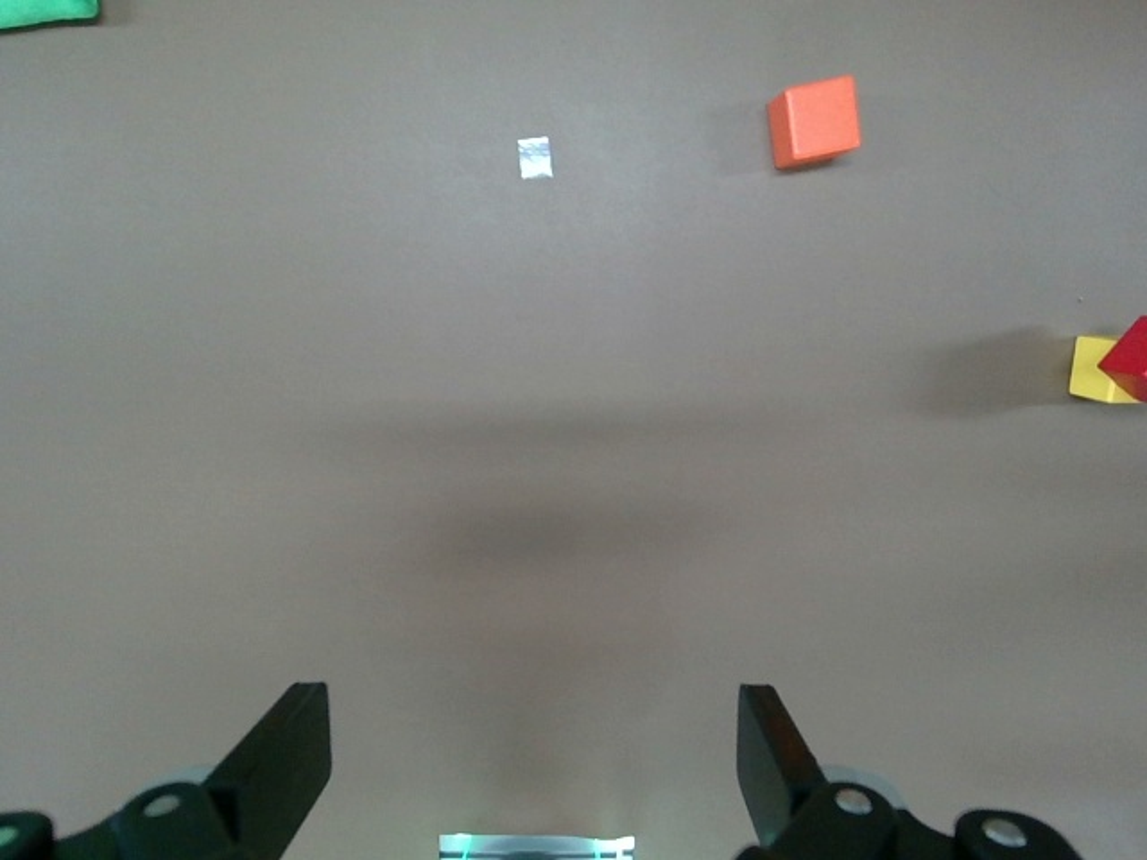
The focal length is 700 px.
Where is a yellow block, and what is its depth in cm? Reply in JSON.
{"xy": [1088, 384], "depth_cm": 57.3}
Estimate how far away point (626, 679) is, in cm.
65.6
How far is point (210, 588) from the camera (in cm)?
63.0
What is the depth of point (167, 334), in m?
0.574
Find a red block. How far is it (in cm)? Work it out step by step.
Position in the image: (814, 117)
Opposite edges: (772, 131), (858, 113)
Size in pixels = √((858 - 772)² + (131 - 113)²) = 88 px
True size ≈ 6.1 cm
Distance from the camera = focal length × true size / size in pixels = 700 × 6.1 / 88 = 48.5 cm
